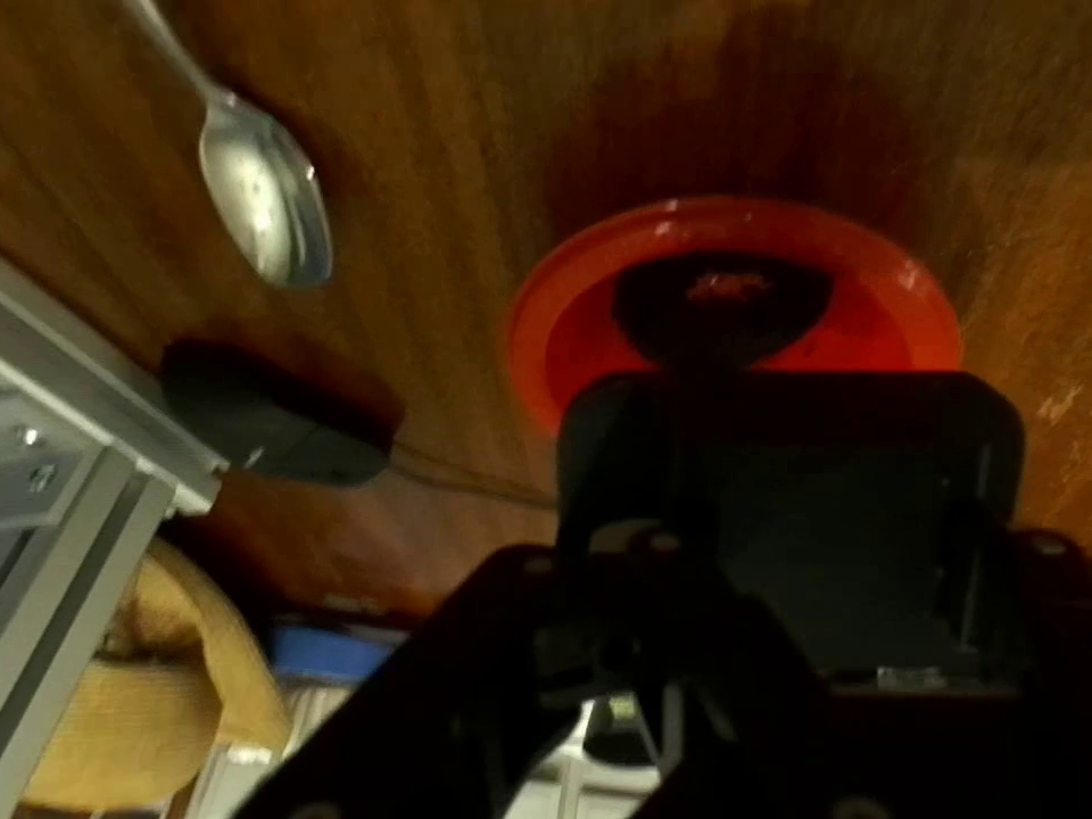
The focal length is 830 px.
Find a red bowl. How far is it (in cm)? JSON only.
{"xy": [871, 269], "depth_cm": 23.6}
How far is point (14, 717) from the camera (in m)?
0.316
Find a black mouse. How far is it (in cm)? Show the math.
Pixel: (280, 428)
Opposite edges: (245, 467), (293, 377)
Span in the image = √((293 - 245)² + (467 - 377)²) = 102 px
Physical span ≈ 4.8 cm
Distance = focal length · physical span / span in the image = 830 · 4.8 / 102 = 39.1 cm
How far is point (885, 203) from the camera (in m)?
0.276
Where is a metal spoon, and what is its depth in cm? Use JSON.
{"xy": [259, 174], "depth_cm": 27.2}
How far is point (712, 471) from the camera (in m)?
0.147
